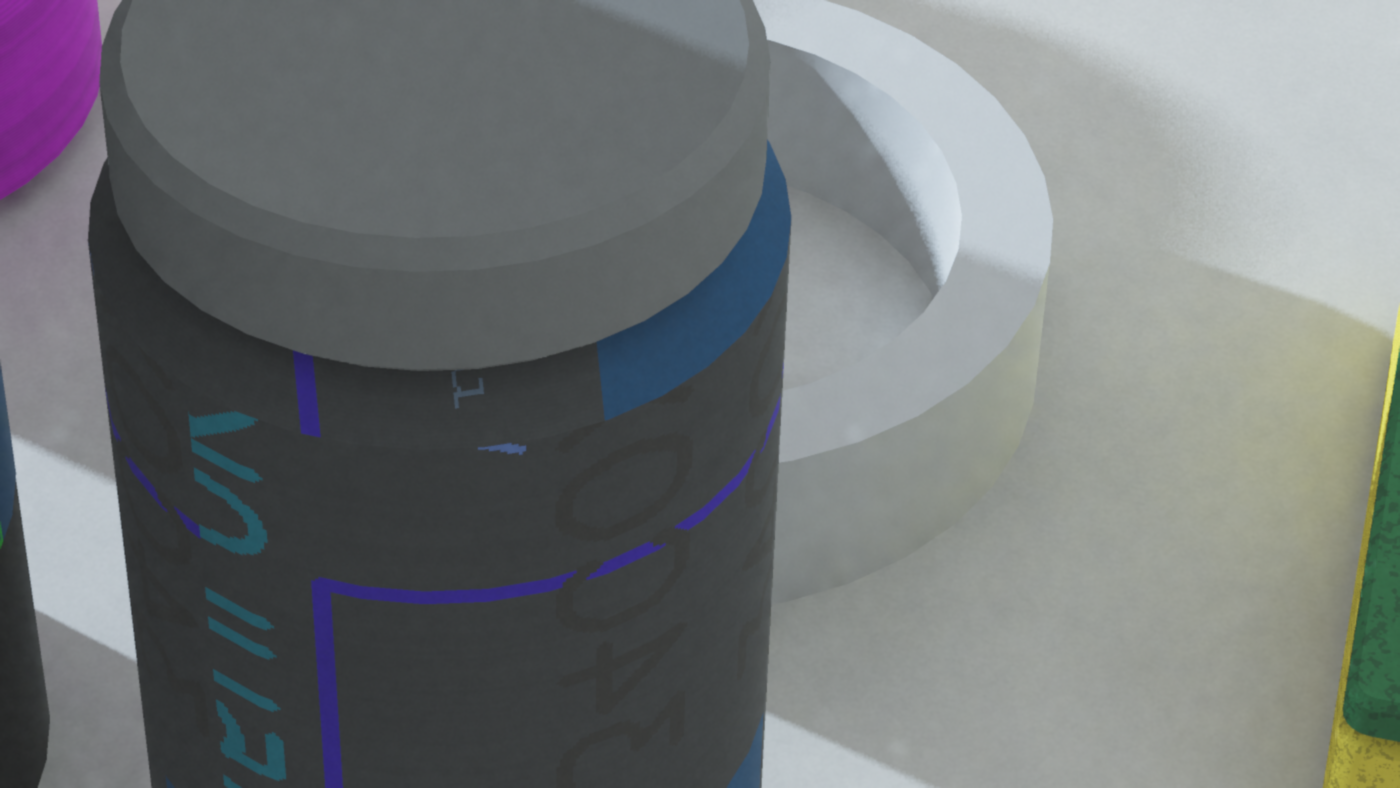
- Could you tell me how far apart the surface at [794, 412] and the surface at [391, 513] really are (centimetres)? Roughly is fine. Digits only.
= 12
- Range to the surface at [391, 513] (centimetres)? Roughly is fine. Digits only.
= 32
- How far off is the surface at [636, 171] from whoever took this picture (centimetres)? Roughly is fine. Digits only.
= 31
